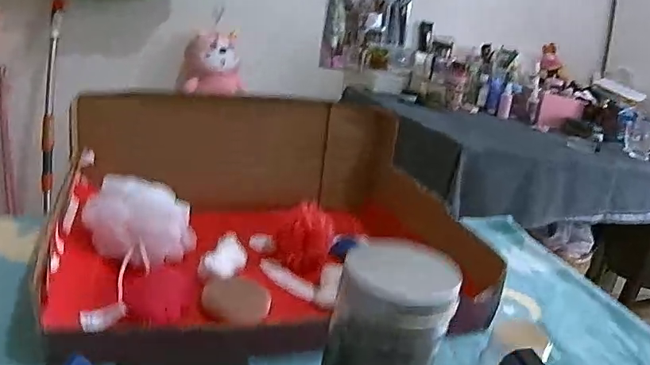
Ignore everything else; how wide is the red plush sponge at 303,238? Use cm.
Roughly 5.1 cm.
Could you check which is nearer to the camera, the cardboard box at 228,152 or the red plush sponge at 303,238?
That would be the red plush sponge.
